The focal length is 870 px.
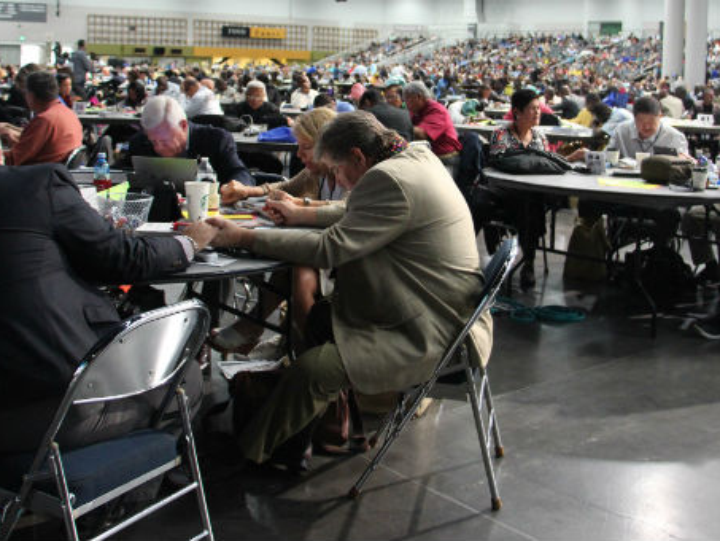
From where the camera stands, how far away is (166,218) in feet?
10.1

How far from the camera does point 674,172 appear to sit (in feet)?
14.8

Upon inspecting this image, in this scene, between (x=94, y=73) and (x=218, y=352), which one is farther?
(x=94, y=73)

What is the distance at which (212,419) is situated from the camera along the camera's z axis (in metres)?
3.24

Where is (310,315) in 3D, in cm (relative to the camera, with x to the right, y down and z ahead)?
(-16, 15, 287)

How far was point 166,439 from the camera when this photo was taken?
79.2 inches

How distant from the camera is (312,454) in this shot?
2949 millimetres

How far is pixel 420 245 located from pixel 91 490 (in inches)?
46.9

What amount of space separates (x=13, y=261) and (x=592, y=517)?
69.5 inches

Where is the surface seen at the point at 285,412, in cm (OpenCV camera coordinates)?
(-22, 42, 256)

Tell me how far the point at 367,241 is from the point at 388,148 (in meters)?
0.34

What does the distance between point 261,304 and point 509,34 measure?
32.7 metres

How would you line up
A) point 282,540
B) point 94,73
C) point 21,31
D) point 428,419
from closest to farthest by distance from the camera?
point 282,540 → point 428,419 → point 94,73 → point 21,31

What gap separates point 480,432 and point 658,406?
4.10 ft

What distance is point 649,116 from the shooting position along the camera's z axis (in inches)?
217

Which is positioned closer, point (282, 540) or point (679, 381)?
point (282, 540)

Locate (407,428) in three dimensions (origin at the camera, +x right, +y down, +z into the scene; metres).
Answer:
(0.18, 0.58, 3.19)

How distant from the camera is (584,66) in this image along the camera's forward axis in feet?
94.6

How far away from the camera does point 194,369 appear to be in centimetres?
238

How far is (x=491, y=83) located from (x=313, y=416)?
14534 mm

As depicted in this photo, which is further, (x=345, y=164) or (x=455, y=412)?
(x=455, y=412)

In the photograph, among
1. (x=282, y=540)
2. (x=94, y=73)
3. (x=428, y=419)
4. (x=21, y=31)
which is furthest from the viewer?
(x=21, y=31)

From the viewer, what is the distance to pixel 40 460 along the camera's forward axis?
1793 millimetres
